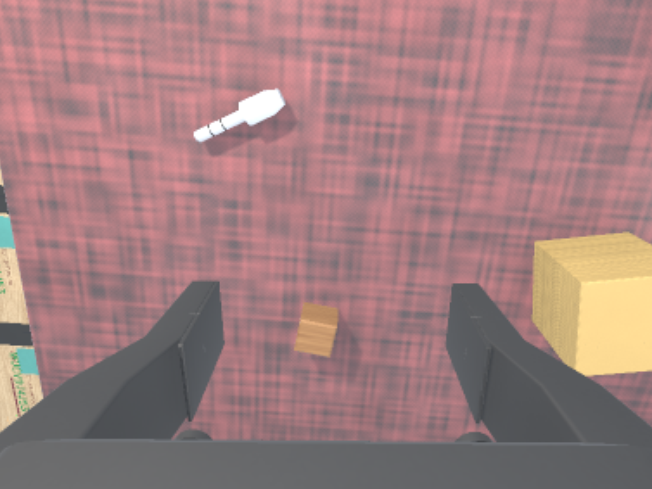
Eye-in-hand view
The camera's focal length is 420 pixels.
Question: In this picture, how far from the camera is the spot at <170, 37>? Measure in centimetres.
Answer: 21.2 cm

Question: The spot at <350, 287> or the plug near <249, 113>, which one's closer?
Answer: the plug near <249, 113>

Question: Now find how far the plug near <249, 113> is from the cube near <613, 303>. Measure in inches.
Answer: 7.9 in

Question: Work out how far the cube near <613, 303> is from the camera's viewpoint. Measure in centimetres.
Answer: 19.8 cm

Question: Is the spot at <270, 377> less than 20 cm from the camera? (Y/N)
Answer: N

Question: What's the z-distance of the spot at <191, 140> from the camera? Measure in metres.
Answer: 0.232 m

